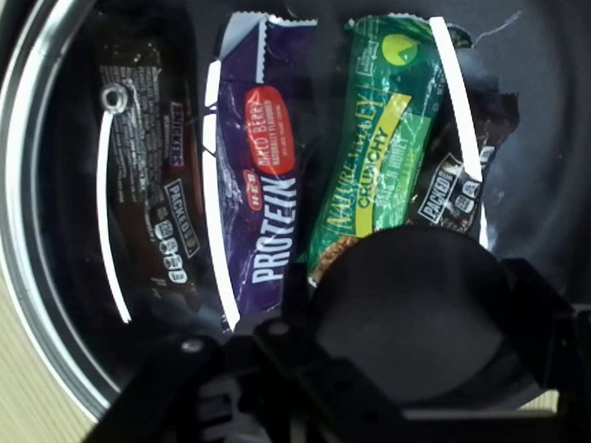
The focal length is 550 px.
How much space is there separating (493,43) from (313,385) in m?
0.208

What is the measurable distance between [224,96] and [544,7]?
14.5cm

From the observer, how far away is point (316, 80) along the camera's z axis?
0.253 m

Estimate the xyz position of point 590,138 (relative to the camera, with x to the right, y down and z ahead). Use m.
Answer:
(0.142, -0.040, 0.263)

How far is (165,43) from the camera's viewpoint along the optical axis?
23.4cm

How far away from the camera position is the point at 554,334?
129 mm

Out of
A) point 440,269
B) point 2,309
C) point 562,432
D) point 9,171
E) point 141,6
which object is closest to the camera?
point 562,432

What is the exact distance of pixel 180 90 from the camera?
241 millimetres

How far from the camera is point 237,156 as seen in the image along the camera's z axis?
243 millimetres

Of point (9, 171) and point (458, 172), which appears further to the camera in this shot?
point (458, 172)

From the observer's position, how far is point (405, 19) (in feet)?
0.772

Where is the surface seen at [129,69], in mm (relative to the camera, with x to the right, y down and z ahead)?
(-69, -63, 231)

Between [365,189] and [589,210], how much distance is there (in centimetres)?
11.8

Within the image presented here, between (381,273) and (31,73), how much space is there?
136 mm

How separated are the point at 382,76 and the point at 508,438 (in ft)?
0.552

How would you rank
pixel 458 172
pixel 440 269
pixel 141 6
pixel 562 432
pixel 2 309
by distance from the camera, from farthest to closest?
pixel 2 309
pixel 458 172
pixel 141 6
pixel 440 269
pixel 562 432

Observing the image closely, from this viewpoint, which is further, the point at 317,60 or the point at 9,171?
the point at 317,60

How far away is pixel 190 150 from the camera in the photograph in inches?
9.87

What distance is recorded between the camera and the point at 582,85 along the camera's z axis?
25.5 centimetres

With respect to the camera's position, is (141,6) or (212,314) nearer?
(141,6)

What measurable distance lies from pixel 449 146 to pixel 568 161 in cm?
6.6

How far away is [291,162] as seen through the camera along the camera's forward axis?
240 millimetres

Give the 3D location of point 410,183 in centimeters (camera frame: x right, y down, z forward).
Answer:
(5.1, -1.7, 24.4)
